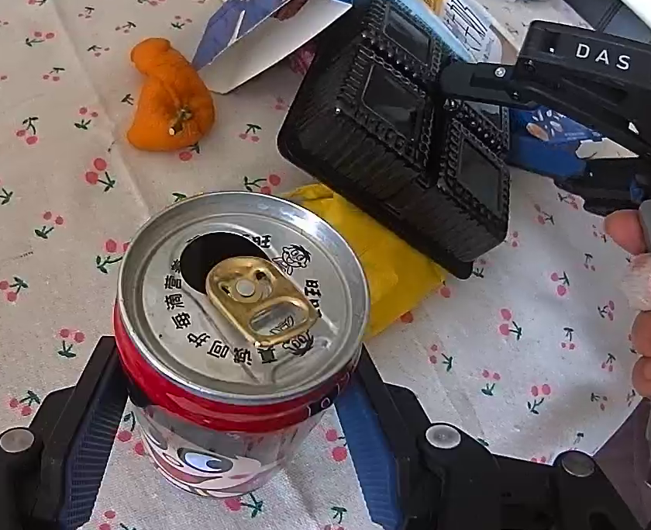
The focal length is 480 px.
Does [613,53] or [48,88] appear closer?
[613,53]

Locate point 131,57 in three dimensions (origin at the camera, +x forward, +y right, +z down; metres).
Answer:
(0.206, -0.094, -0.104)

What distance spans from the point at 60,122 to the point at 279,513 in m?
0.201

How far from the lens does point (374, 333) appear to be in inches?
7.98

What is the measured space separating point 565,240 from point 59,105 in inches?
11.52

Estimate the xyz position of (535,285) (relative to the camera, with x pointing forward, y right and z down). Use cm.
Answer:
(24.5, 11.7, 1.3)

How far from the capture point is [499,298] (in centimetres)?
23.8

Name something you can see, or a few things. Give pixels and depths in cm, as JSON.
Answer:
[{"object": "yellow wrapper", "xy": [387, 261], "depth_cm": 20.3}, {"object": "opened red can", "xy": [239, 323], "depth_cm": 9.0}]

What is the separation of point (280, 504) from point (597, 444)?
17.4cm

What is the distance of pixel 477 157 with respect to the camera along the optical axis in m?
0.200

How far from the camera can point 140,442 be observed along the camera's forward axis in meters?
0.157

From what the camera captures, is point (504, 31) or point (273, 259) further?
point (504, 31)

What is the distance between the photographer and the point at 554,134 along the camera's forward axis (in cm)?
26.4

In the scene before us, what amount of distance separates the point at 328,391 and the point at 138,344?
3.8 centimetres

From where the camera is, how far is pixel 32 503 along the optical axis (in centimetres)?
6.0

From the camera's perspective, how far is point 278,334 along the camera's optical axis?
0.298 ft

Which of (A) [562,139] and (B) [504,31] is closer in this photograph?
(A) [562,139]

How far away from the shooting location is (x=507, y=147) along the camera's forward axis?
0.217 metres
